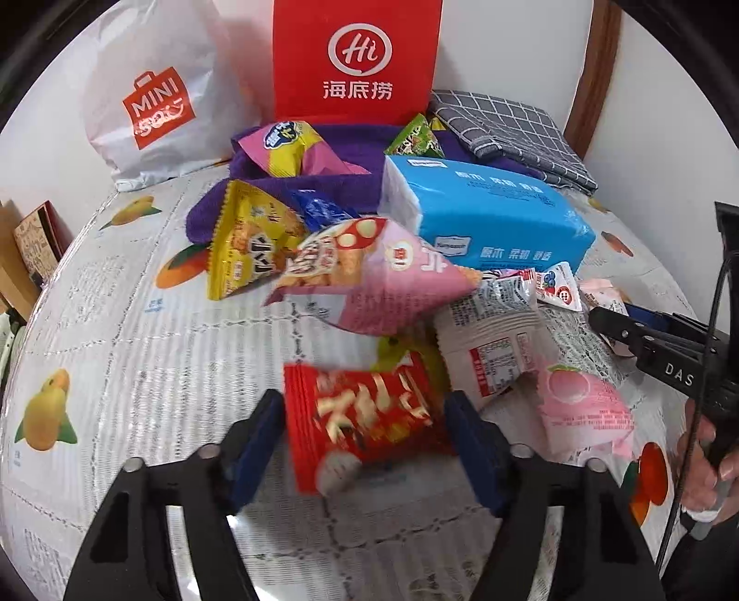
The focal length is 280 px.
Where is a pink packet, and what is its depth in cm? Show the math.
Pixel: (365, 276)
Edges: (297, 251), (450, 301)
Span in pixels = sqrt((450 - 297)^2 + (301 - 251)^2) = 161 px
Real span ≈ 7.2 cm
Distance = focal length * real span / span in pixels = 280 * 7.2 / 161 = 12.5 cm
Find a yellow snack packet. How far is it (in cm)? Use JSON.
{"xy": [257, 232], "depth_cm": 14.1}
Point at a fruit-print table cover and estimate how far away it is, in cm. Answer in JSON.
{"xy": [129, 364], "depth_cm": 12.2}
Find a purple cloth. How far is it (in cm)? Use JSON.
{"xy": [360, 144], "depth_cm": 33.2}
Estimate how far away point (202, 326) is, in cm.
14.4
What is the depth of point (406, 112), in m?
0.327
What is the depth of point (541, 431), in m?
0.115
